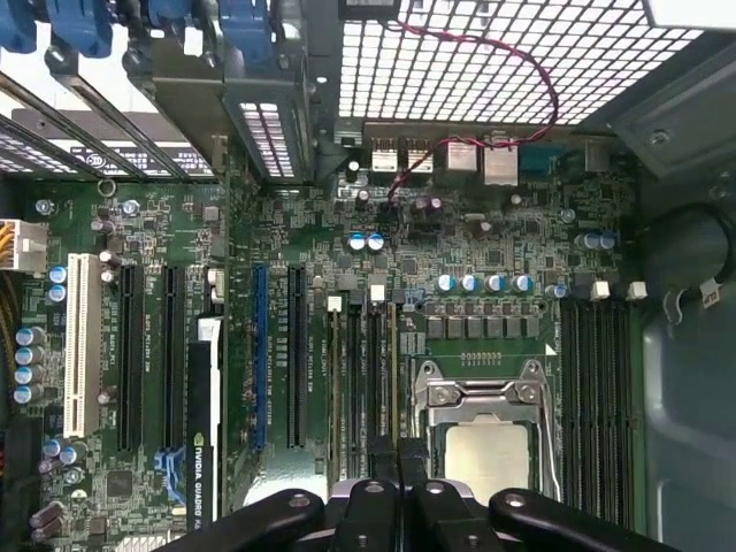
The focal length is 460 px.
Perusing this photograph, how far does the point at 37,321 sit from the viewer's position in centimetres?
22.1

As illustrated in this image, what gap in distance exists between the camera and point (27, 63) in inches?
4.91

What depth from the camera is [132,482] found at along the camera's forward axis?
22.2 cm

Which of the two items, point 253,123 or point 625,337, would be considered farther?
point 625,337

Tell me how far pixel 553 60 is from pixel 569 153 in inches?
3.75

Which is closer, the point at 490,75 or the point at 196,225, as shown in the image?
the point at 490,75

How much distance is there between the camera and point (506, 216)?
245 mm

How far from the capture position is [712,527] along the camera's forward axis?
8.07 inches

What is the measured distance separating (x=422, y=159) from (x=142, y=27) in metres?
0.121

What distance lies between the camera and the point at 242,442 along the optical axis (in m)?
0.183

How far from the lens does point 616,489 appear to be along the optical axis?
0.239 m

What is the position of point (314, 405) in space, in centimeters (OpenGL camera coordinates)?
(-2.6, -6.2, -23.1)

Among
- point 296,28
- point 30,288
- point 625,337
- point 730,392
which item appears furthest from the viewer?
point 625,337

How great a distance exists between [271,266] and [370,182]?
0.067 meters

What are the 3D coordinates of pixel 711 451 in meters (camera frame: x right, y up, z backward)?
(0.158, -0.077, -0.206)

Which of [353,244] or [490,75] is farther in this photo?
[353,244]

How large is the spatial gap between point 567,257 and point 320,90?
15.7 cm

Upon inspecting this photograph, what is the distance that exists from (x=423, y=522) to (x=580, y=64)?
0.153 meters

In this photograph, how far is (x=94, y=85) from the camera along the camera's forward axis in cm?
13.4

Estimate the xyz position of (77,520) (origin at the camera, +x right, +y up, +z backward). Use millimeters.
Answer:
(-140, -116, -219)

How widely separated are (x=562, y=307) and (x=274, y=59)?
19.0cm

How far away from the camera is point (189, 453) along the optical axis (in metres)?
0.159

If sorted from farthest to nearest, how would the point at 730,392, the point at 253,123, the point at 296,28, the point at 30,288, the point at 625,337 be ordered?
the point at 625,337 > the point at 30,288 > the point at 730,392 > the point at 253,123 > the point at 296,28
